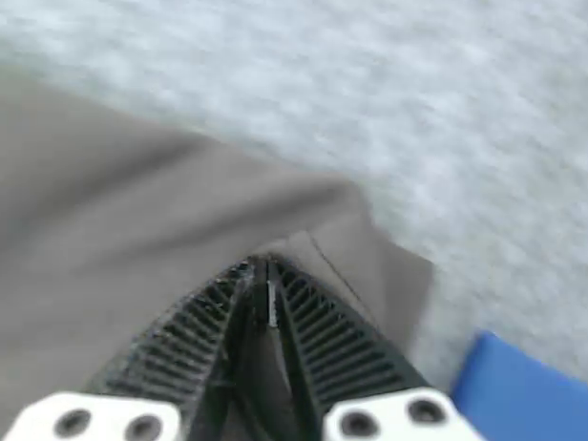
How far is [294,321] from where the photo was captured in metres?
0.105

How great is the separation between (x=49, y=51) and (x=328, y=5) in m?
0.083

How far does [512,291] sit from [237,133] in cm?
10.5

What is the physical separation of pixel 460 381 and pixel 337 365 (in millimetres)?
74

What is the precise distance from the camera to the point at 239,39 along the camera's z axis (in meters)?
0.130

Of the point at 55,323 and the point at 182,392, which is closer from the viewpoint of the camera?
the point at 182,392

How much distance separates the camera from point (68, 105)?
12.3 centimetres

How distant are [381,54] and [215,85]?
0.172 feet

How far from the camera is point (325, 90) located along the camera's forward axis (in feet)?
0.440

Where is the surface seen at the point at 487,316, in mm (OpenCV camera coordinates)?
(65, 32, 148)

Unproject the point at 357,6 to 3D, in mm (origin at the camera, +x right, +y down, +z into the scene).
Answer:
(19, -66, 133)

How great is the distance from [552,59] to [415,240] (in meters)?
0.074

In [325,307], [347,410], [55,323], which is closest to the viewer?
[347,410]

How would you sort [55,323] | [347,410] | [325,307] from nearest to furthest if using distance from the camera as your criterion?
1. [347,410]
2. [325,307]
3. [55,323]

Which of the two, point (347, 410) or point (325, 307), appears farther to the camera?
point (325, 307)

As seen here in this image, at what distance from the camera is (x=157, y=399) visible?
0.082 m

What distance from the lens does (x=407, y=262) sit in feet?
0.465

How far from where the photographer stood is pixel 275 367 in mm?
133

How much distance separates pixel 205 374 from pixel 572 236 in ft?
0.426

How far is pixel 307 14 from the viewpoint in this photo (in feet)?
0.431

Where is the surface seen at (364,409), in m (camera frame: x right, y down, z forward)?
(0.012, 0.033, 0.077)

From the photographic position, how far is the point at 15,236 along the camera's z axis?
125 mm

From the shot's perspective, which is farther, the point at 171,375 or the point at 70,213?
the point at 70,213
